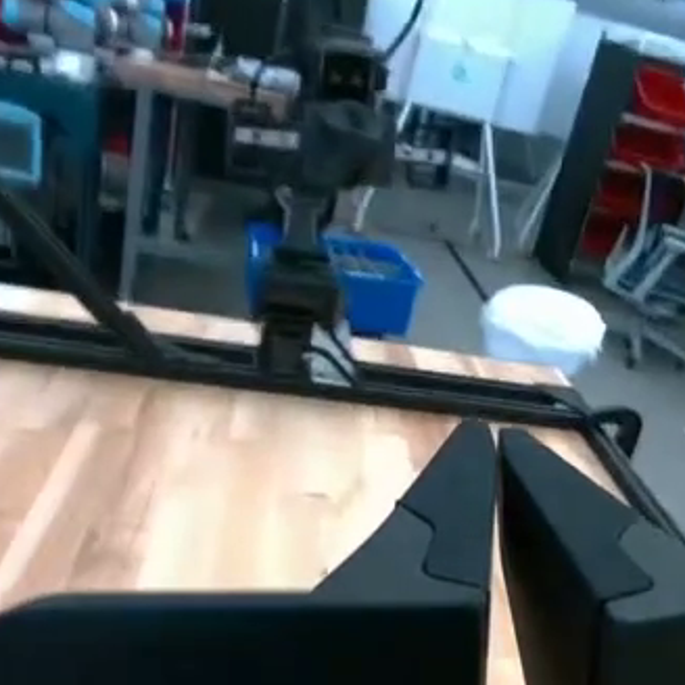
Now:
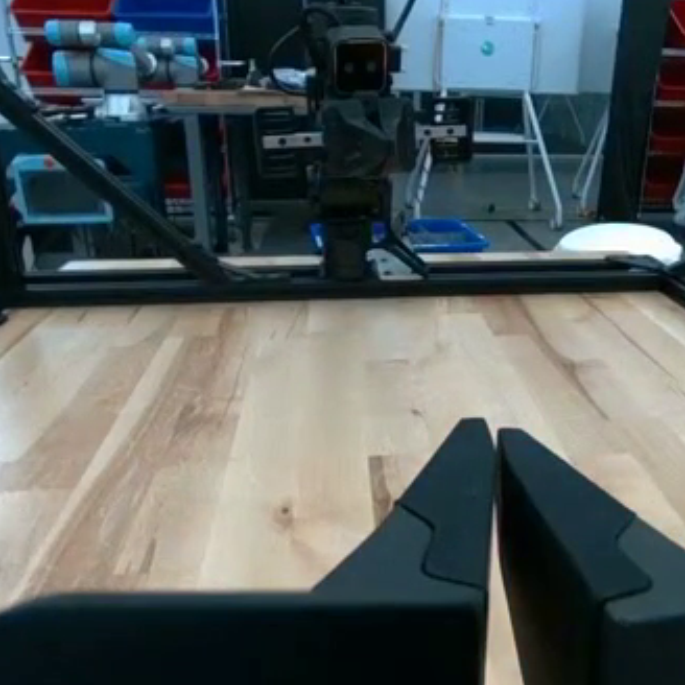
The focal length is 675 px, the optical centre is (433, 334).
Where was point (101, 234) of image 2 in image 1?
[23, 191]
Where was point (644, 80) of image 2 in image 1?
[600, 139]
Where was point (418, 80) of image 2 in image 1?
[389, 91]
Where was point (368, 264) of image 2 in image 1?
[303, 362]
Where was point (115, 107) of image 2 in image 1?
[64, 64]
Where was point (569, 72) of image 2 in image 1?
[531, 111]
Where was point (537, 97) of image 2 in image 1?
[497, 129]
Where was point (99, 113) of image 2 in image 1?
[44, 67]
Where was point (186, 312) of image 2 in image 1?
[106, 385]
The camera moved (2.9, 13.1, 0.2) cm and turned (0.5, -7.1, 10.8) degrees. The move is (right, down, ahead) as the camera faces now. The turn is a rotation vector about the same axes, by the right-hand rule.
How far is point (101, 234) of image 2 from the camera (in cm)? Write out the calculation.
Match in image 1: (23, 191)
Lens distortion: small
With the camera's turn undone = (23, 191) rotated by (-0.5, 7.1, -10.8) degrees = (113, 273)
Parallax in y = 273 - 234 = 39 px
Pixels from centre = 273 - 334 = -61 px
Depth = (focal length · move down - pixels from centre · move ahead) / parallax = (675 · 13.1 - (-61) · 0.2) / 39 = (8842.5 - (-12.2)) / 39 = 8854.7 / 39 = 227.0 cm
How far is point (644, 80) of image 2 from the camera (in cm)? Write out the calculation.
Match in image 1: (600, 139)
Lens distortion: small
With the camera's turn undone = (600, 139) rotated by (-0.5, 7.1, -10.8) degrees = (650, 102)
Parallax in y = 102 - 80 = 22 px
Pixels from centre = 102 - 334 = -232 px
Depth = (focal length · move down - pixels from centre · move ahead) / parallax = (675 · 13.1 - (-232) · 0.2) / 22 = (8842.5 - (-46.4)) / 22 = 8888.9 / 22 = 404.0 cm
